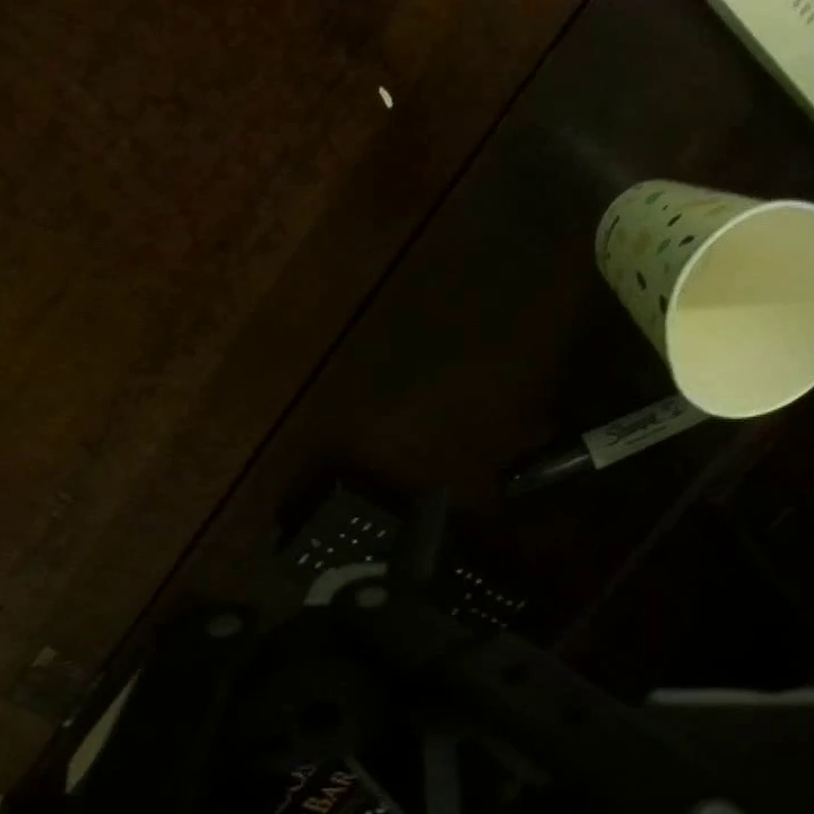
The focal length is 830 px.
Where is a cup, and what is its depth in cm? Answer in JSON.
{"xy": [736, 273], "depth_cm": 38.5}
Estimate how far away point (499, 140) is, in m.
0.373
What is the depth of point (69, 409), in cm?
38.4
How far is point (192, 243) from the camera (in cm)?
36.5
